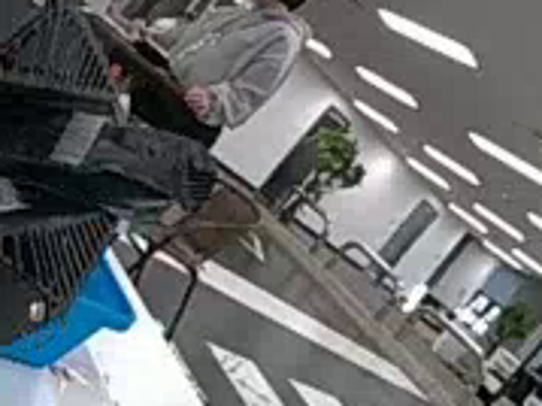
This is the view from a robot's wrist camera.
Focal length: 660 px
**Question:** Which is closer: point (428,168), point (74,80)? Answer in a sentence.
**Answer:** Checking point (428,168) against point (74,80), the one with less depth is point (74,80).

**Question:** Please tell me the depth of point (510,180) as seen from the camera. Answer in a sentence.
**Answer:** The range from the camera to point (510,180) is 22.4 ft.

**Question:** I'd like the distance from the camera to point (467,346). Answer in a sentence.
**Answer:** The camera is separated from point (467,346) by 23.9 ft.

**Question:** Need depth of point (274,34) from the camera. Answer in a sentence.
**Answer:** The camera is separated from point (274,34) by 7.6 ft.

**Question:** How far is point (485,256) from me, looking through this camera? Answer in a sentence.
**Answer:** Point (485,256) is at a depth of 25.8 ft.

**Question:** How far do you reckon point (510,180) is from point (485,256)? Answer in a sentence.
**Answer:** Measured point to point, point (510,180) and point (485,256) are 4.5 ft apart.

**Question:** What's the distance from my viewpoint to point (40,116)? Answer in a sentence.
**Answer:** The distance between the lens and point (40,116) is 0.6 ft.

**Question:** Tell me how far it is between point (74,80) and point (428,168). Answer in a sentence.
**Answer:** As the crow flies, point (74,80) to point (428,168) is 25.0 ft.

